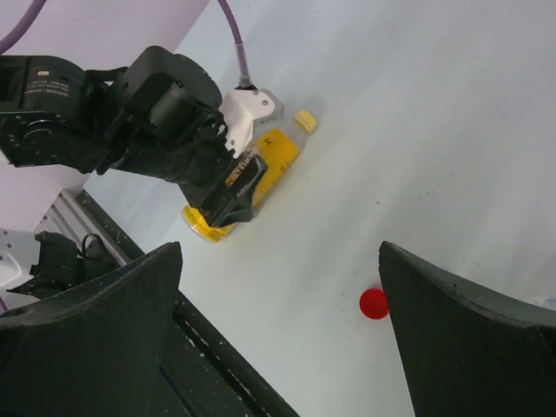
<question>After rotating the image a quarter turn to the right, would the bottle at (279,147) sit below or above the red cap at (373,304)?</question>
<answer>above</answer>
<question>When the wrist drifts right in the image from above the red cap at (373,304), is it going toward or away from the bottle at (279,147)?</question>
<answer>away from</answer>
